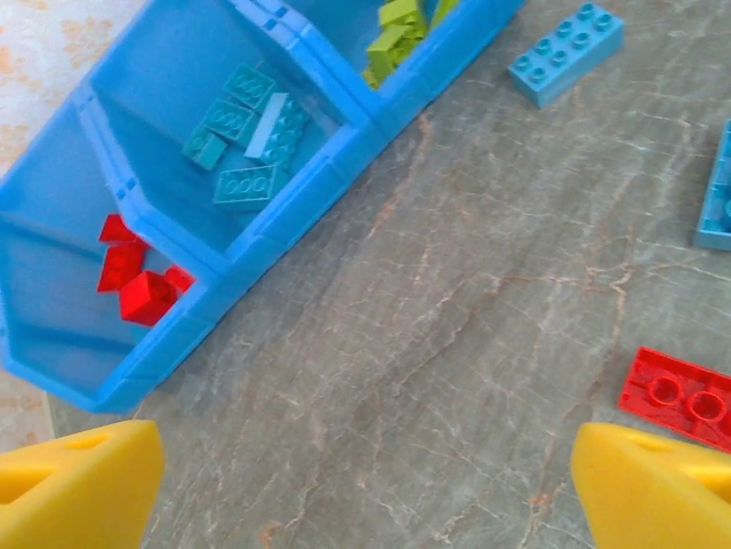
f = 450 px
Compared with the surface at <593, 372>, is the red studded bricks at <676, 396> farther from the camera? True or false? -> False
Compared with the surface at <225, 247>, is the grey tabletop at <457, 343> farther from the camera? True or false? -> False
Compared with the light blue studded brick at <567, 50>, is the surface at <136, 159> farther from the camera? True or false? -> True
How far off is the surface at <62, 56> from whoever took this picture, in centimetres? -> Around 44.7 centimetres
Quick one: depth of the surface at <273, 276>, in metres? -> Around 0.371 metres
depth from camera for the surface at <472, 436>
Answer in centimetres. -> Around 26.2 centimetres
